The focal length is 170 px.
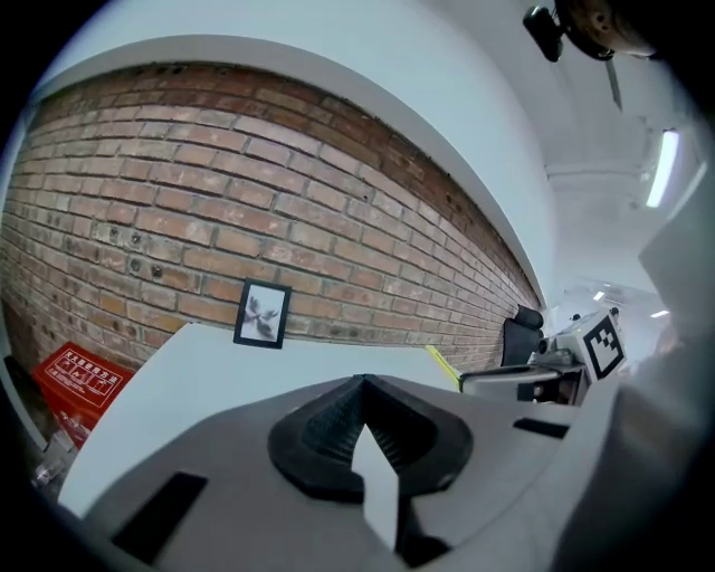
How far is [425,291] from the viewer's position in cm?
61.5

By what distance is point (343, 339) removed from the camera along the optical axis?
0.501m

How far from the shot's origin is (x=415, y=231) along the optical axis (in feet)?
1.791

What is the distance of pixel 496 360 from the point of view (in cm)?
125.5

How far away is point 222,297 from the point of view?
33.9 centimetres

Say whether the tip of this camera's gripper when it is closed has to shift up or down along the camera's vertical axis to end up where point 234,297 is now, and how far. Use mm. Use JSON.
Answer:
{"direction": "up", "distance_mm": 27}

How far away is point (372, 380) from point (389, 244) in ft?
1.520

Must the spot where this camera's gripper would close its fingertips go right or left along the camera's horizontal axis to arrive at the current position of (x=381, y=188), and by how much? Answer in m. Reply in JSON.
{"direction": "right", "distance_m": 0.059}

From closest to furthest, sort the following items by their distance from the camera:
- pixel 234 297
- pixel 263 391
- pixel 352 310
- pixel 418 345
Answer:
pixel 263 391 → pixel 234 297 → pixel 352 310 → pixel 418 345

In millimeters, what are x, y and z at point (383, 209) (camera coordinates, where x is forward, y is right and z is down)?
(480, 74, -235)

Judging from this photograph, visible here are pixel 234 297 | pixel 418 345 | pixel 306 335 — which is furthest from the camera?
pixel 418 345

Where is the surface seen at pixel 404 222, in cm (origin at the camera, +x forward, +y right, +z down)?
(52.2, 15.0, -21.1)

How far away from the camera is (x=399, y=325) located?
1.935 feet

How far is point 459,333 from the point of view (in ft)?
2.609

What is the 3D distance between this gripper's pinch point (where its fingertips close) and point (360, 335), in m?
0.428

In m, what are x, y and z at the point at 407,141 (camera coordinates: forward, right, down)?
(0.457, 0.164, -0.499)

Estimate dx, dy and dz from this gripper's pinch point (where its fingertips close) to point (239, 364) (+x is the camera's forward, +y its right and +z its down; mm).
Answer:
(151, -232, 93)

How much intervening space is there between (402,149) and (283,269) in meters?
0.544

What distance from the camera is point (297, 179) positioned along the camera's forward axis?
365 mm

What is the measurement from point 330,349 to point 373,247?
31.9cm

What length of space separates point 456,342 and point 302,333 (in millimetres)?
779

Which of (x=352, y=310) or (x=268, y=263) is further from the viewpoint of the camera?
(x=352, y=310)

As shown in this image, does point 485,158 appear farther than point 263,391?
Yes

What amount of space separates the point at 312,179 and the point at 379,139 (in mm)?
266

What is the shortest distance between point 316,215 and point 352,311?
11.30 inches

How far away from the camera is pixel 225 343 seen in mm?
299

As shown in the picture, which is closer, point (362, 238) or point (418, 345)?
point (362, 238)
